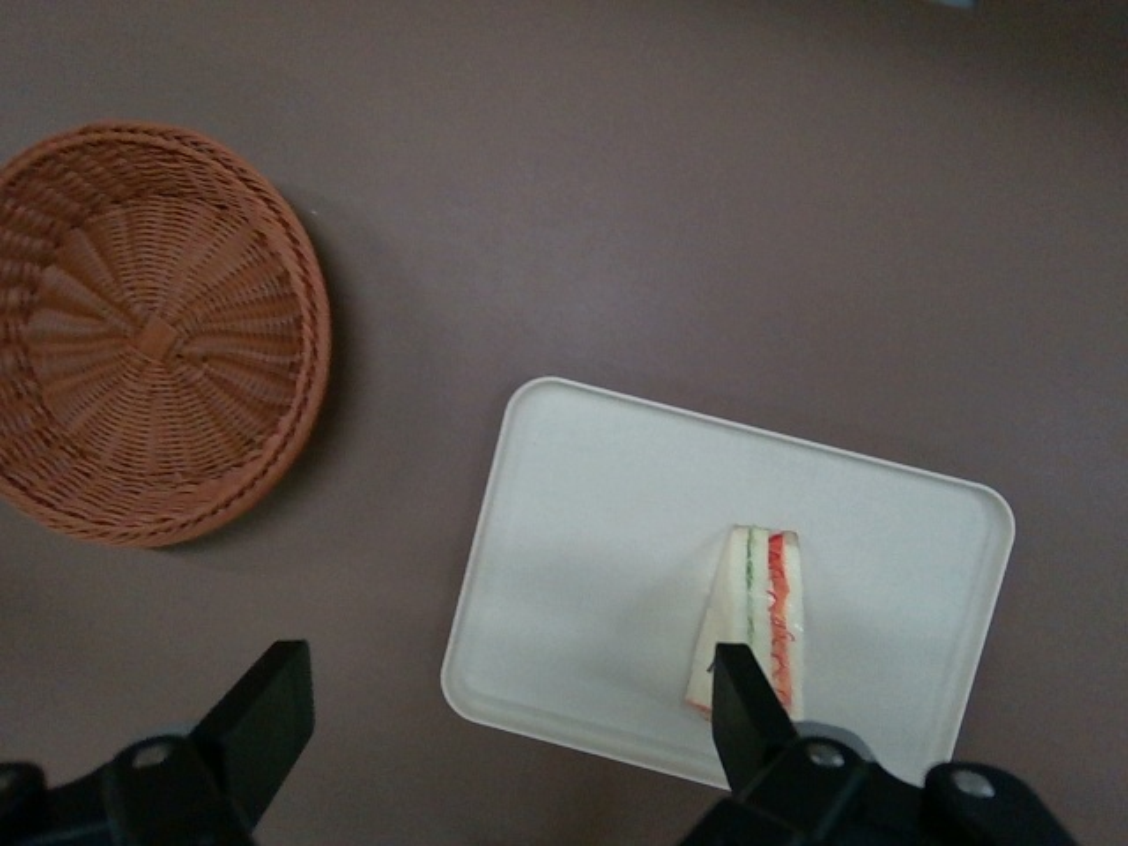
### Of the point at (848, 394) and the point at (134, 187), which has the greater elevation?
the point at (134, 187)

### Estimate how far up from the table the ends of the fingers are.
34.8 cm

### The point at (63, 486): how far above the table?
3.7 cm

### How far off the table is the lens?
50.9 cm

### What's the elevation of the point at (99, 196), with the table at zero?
2.2 cm

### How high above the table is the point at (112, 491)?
2.9 cm

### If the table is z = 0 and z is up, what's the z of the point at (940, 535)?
0.0 cm

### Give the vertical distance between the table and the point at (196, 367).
1.6 cm

